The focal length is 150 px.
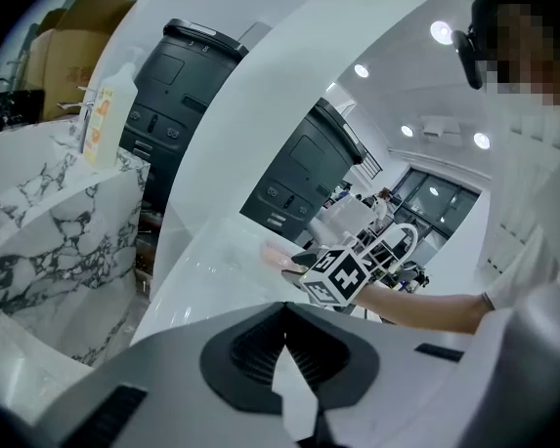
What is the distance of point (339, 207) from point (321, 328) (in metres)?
1.61

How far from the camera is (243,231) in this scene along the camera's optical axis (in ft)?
1.33

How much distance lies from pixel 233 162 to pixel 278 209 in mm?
459

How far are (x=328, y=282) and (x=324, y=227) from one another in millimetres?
1179

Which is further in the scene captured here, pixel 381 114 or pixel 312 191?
pixel 381 114

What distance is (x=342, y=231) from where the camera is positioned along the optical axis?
4.507ft

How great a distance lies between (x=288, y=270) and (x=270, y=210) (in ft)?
1.60

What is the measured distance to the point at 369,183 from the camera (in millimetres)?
6331

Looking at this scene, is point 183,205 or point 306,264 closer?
point 306,264

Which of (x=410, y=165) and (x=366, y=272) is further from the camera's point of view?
(x=410, y=165)

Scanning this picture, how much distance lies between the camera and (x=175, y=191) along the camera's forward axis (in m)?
0.38

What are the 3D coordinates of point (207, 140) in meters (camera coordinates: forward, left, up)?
(0.331, 0.184, 0.217)

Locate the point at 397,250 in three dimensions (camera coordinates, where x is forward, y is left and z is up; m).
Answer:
(2.609, -2.474, -0.534)

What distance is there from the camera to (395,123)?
13.566 ft

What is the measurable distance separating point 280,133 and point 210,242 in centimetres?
31.0

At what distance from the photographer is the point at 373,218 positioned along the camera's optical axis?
51.08 inches

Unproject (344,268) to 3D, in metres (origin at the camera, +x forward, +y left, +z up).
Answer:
(0.201, -0.095, -0.065)

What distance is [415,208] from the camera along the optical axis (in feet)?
14.83

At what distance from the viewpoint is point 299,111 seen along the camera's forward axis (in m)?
0.32

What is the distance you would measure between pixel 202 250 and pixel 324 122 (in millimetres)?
717

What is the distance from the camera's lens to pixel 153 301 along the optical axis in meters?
0.14

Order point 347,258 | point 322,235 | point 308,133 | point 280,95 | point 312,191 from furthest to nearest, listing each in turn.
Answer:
1. point 322,235
2. point 312,191
3. point 308,133
4. point 280,95
5. point 347,258

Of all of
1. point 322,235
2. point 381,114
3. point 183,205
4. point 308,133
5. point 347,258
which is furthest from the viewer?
point 381,114
